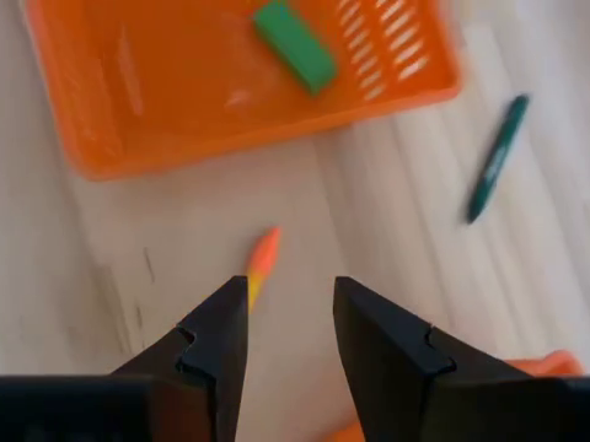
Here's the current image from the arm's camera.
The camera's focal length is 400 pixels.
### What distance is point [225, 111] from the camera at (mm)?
193 mm

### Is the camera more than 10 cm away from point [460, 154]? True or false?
true

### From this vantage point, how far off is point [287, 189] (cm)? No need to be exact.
20 cm

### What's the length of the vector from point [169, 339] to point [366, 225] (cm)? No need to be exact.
16 cm

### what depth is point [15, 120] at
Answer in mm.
162 mm

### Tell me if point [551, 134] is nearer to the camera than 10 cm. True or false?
false

